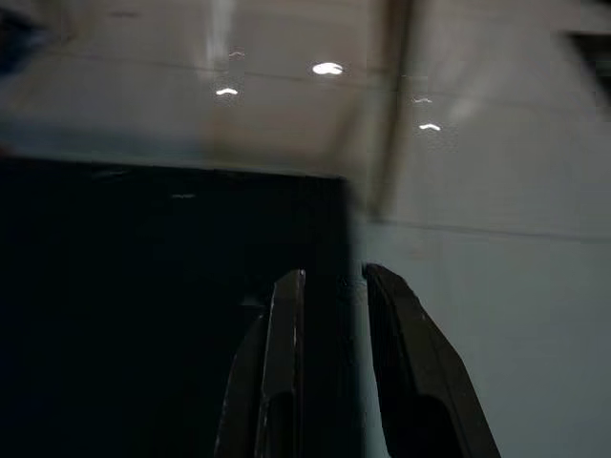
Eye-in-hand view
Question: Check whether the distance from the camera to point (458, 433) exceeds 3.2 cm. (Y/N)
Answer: Y

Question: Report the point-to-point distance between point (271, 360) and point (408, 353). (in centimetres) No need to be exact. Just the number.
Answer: 3

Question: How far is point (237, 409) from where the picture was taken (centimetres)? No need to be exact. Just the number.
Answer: 7

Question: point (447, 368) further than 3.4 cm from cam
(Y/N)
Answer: Y

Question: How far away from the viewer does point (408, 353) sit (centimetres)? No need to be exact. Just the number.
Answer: 8

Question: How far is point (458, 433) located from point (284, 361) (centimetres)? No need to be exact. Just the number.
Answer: 3

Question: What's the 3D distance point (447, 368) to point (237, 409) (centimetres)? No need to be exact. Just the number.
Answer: 4

